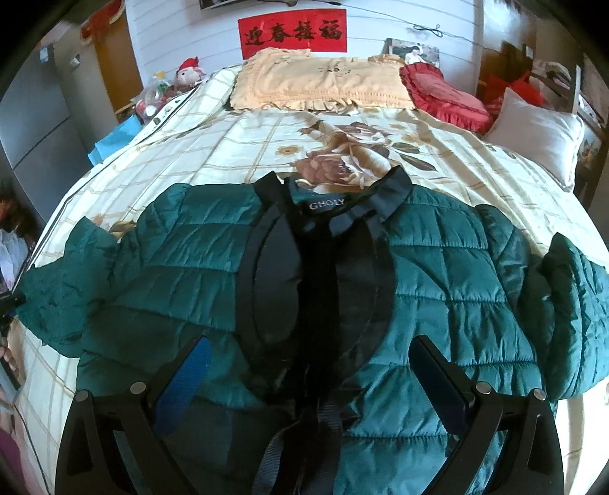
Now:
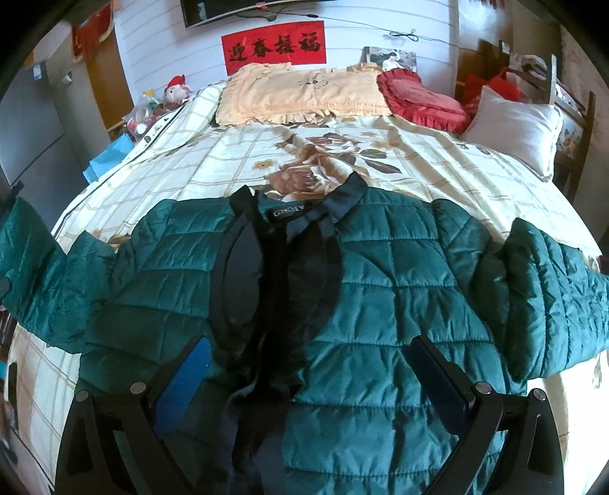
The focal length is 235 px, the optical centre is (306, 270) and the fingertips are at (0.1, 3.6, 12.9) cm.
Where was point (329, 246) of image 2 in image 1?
[379, 250]
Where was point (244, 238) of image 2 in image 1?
[277, 234]
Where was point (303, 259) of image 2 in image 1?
[351, 264]
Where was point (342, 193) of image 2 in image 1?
[388, 189]
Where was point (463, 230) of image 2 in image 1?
[510, 241]
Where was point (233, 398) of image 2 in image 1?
[276, 437]
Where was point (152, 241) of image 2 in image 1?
[161, 231]
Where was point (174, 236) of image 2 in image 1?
[189, 227]
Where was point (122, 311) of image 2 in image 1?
[125, 315]
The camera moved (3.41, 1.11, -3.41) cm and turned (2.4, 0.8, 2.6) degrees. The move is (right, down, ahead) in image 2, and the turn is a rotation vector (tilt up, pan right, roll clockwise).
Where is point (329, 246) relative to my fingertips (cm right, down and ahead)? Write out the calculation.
In image 1: (379, 250)
Lens distortion: small
Corrected for the turn = (379, 250) rotated by (-2.4, -0.8, -2.6) degrees = (374, 257)
Shift in x = 374 - 329 = 45 px
Pixels from centre = 374 - 306 = 68 px
Depth = (focal length * move right - pixels from centre * move ahead) / shift = (235 * 3.41 - 68 * (-3.41)) / 45 = (801.35 - (-231.88)) / 45 = 1033.23 / 45 = 23.0 cm
Right of the camera = (x - centre x) * depth / focal length = (329 - 306) * 23.0 / 235 = 2.3 cm
Down from the camera = (y - centre y) * depth / focal length = (246 - 270) * 23.0 / 235 = -2.3 cm
Offset = (right, down, depth) - fingertips = (2.3, -2.3, 23.0) - (0.1, 3.6, 12.9) = (2.2, -5.9, 10.1) cm
Between the fingers? no
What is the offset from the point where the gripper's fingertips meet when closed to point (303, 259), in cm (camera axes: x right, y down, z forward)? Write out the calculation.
In image 1: (351, 264)
Lens distortion: small
Corrected for the turn = (351, 264) rotated by (-2.4, -0.8, -2.6) degrees = (347, 272)
Shift in x = 347 - 303 = 44 px
Pixels from centre = 347 - 306 = 41 px
Depth = (focal length * move right - pixels from centre * move ahead) / shift = (235 * 3.41 - 41 * (-3.41)) / 44 = (801.35 - (-139.81)) / 44 = 941.16 / 44 = 21.4 cm
Right of the camera = (x - centre x) * depth / focal length = (303 - 306) * 21.4 / 235 = -0.3 cm
Down from the camera = (y - centre y) * depth / focal length = (259 - 270) * 21.4 / 235 = -1.0 cm
Offset = (right, down, depth) - fingertips = (-0.3, -1.0, 21.4) - (0.1, 3.6, 12.9) = (-0.4, -4.6, 8.5) cm
Between the fingers? no
